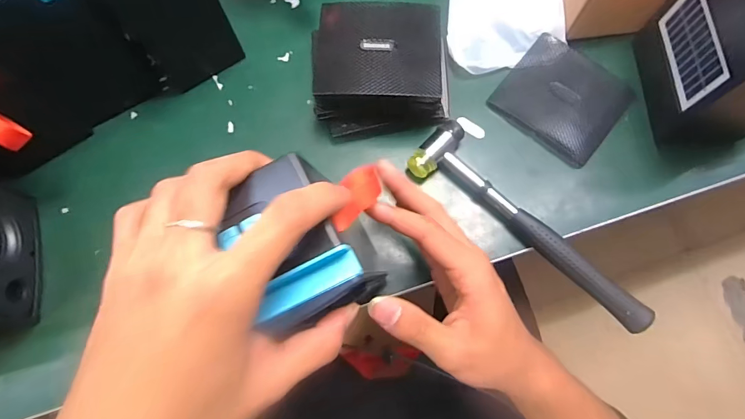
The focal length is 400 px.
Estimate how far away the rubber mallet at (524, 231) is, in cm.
34.5
